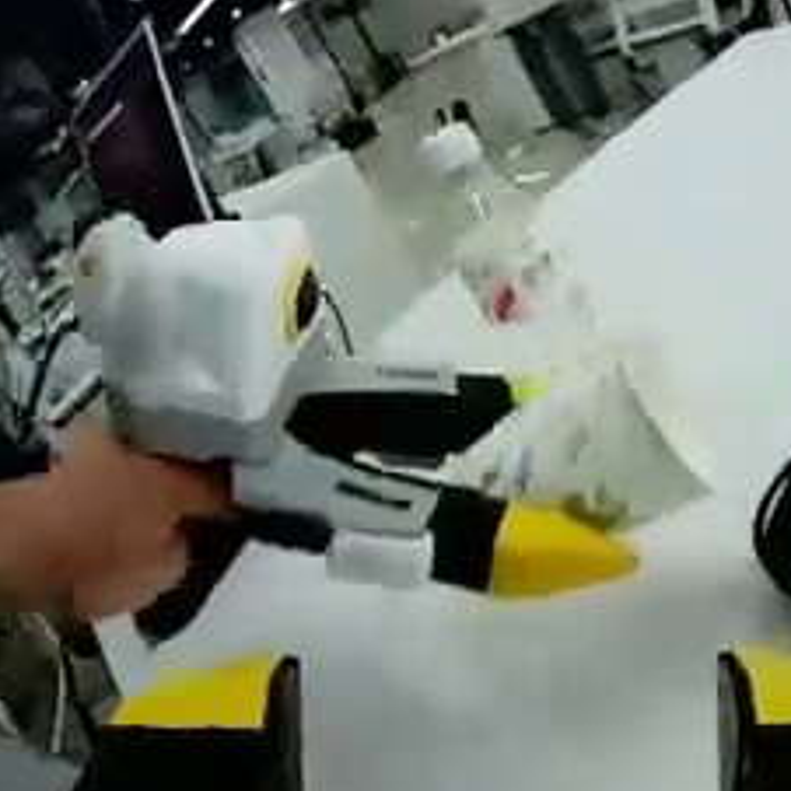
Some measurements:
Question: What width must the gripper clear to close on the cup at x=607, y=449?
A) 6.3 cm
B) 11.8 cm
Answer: A) 6.3 cm

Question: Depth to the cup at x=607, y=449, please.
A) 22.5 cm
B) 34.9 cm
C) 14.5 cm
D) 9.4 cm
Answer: A) 22.5 cm

